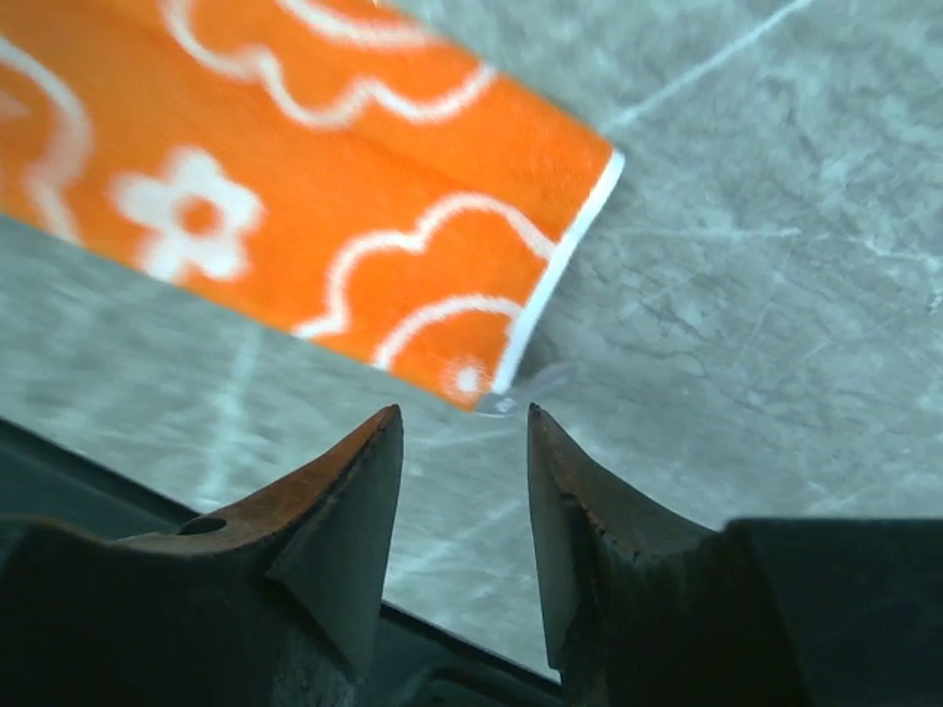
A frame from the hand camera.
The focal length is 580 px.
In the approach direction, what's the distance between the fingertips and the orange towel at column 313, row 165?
10.9cm
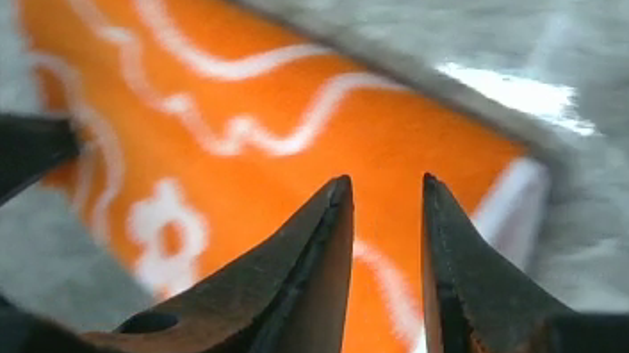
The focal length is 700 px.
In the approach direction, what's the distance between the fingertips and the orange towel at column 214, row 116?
6.8cm
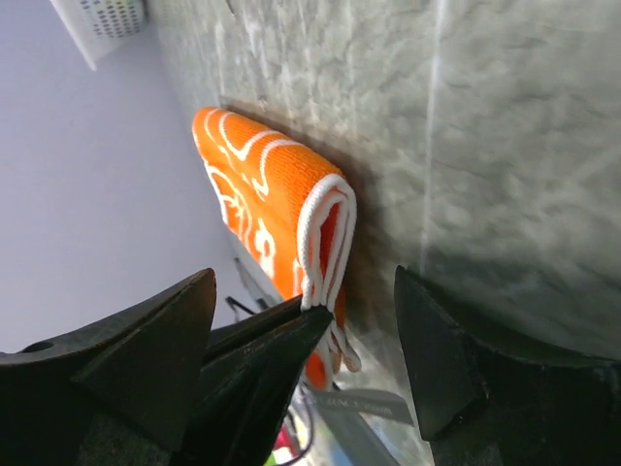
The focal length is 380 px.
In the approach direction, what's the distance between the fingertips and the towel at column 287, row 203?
3.8cm
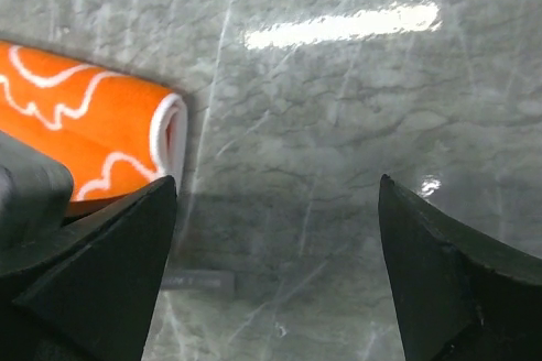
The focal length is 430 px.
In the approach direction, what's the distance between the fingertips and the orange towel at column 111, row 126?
8.4cm
